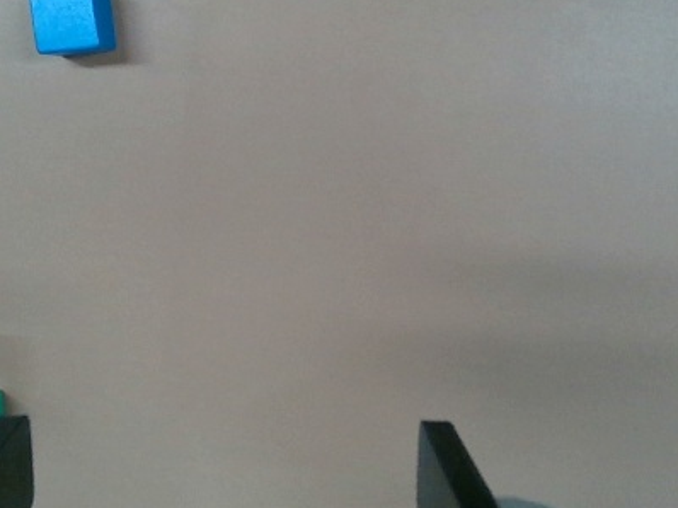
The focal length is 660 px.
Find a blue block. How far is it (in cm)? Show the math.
Location: (72, 11)
Endpoints: (33, 23), (111, 14)
Size in the image = √((111 − 33)² + (23 − 14)²) = 79 px
True size ≈ 5.8 cm
Depth = focal length × true size ÷ size in the image = 660 × 5.8 ÷ 79 = 48.5 cm
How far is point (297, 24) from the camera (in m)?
0.53
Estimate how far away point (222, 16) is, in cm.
53.1
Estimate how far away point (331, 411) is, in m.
0.59
